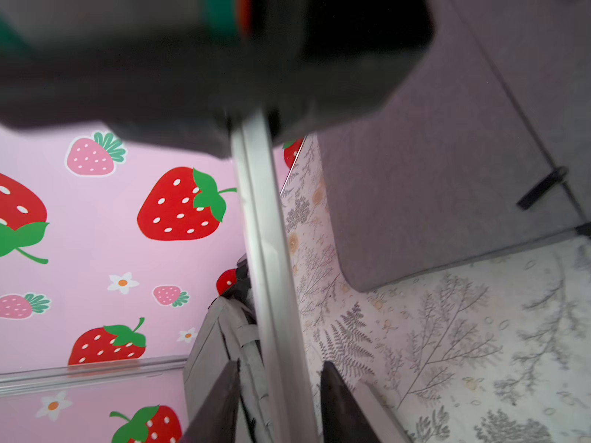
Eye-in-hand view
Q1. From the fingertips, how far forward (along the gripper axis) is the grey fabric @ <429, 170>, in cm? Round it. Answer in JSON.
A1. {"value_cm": 19}

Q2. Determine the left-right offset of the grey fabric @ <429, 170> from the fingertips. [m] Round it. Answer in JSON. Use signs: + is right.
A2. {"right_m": 0.15}

